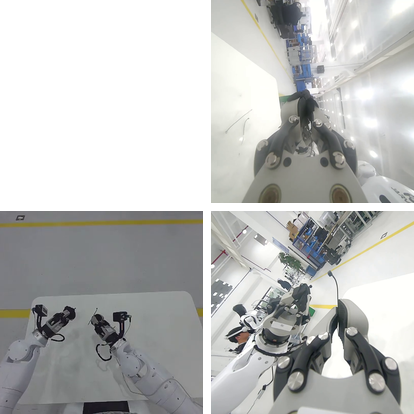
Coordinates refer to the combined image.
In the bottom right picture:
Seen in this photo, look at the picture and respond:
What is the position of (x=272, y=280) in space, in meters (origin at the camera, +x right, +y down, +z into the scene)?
(-2.119, -1.848, 6.576)

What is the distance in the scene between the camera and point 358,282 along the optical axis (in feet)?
5.901

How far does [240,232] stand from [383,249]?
6.863 m

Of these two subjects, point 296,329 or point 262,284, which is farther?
point 262,284

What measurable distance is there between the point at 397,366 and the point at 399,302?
300 millimetres

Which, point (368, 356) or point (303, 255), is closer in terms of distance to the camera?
point (368, 356)

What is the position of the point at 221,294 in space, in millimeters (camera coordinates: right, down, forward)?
(-4235, -928, 6315)

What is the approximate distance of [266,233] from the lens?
14.120ft

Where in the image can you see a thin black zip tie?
[336, 286]

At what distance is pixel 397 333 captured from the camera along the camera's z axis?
0.230m

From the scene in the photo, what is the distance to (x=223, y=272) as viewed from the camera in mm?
6320

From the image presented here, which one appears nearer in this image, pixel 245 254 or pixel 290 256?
pixel 290 256

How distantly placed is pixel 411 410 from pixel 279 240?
17.195 feet

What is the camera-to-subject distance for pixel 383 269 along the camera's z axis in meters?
1.349

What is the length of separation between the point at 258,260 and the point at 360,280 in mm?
6305

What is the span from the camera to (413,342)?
19.4 cm

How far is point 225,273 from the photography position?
20.825 ft

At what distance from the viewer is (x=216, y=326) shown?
6.202 metres
